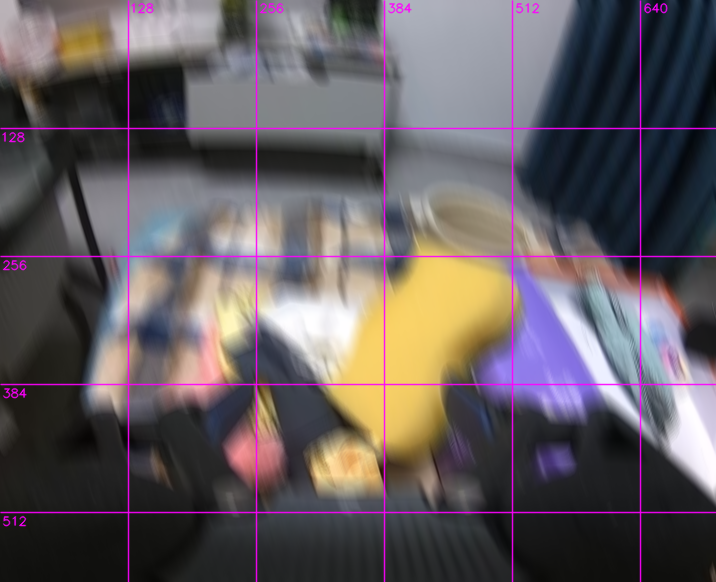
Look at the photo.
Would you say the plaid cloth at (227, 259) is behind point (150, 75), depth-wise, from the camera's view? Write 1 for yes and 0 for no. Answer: 0
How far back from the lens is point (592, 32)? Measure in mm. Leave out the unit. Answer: 863
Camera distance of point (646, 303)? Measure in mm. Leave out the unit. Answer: 307
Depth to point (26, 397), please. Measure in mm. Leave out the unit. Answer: 430
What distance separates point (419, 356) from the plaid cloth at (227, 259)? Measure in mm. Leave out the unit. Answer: 193
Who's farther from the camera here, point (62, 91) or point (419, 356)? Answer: point (62, 91)
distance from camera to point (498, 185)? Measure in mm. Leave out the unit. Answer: 1297
